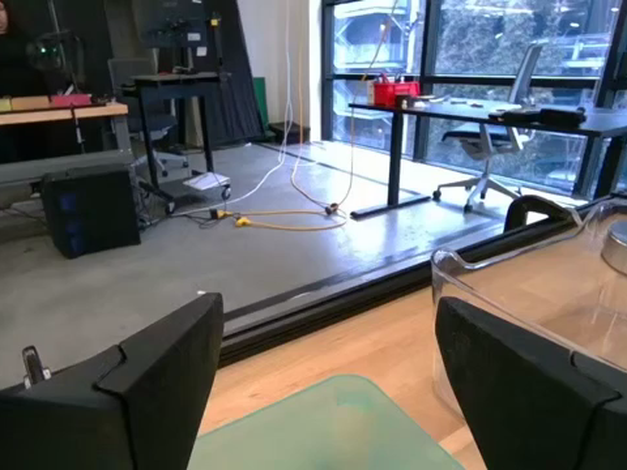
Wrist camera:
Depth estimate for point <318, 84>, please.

Approx. 495 centimeters.

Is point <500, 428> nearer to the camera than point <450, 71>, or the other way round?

Point <500, 428>.

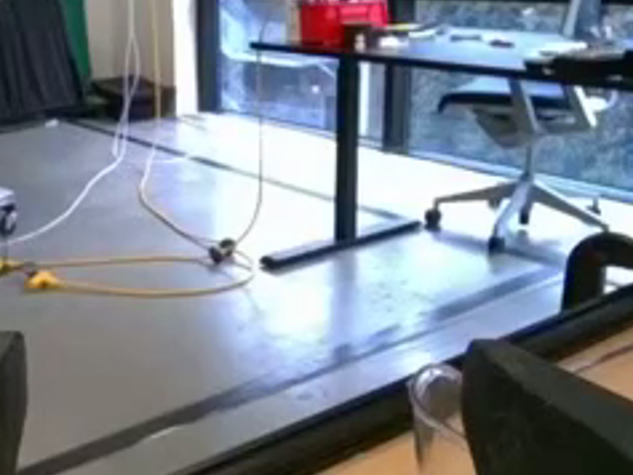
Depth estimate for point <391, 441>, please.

Approx. 48 centimeters.

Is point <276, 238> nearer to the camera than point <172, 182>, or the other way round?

Point <276, 238>.

